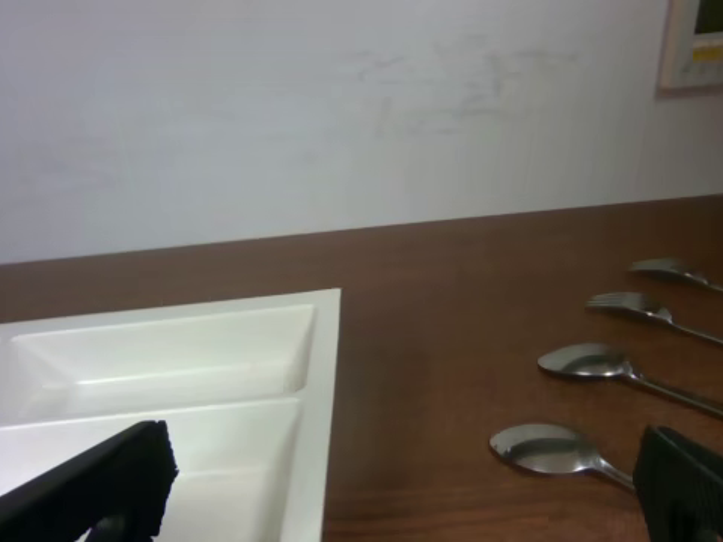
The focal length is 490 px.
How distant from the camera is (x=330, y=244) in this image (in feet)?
1.98

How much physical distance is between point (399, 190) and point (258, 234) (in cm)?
19.1

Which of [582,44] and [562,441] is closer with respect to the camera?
[562,441]

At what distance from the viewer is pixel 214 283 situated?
549 millimetres

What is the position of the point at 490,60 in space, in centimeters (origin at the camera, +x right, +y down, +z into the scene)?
(14.7, -23.9, 54.2)

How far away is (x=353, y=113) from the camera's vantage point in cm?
57.3

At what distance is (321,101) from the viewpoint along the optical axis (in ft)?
1.86

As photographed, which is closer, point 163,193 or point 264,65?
point 264,65

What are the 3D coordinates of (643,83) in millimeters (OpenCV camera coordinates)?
(334, -222, 549)

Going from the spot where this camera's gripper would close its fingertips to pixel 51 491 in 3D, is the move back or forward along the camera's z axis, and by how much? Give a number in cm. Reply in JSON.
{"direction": "back", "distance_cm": 2.6}

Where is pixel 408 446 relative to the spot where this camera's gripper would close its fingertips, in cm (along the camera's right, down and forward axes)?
(2.4, 8.1, 22.5)

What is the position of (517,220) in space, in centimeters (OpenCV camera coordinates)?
(19.8, -6.4, 60.4)

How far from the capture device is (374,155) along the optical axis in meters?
0.59

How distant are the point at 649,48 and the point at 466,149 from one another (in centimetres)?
23.6

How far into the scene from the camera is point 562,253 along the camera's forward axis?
517mm

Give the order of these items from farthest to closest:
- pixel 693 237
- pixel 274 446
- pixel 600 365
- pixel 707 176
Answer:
pixel 707 176 → pixel 693 237 → pixel 600 365 → pixel 274 446

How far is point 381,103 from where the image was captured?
0.57 meters

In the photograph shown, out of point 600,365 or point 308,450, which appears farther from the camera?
point 600,365

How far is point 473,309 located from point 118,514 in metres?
0.39

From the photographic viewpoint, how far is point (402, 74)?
0.55 meters

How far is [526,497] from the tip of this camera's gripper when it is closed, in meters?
0.22

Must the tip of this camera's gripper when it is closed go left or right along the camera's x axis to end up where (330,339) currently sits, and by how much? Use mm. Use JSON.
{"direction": "left", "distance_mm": 28}

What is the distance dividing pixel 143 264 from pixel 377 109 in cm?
33.8

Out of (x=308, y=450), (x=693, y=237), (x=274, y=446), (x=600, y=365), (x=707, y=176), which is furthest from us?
(x=707, y=176)

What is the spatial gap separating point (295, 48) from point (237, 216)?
0.21m

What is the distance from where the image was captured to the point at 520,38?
1.742ft

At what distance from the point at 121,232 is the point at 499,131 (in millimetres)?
491
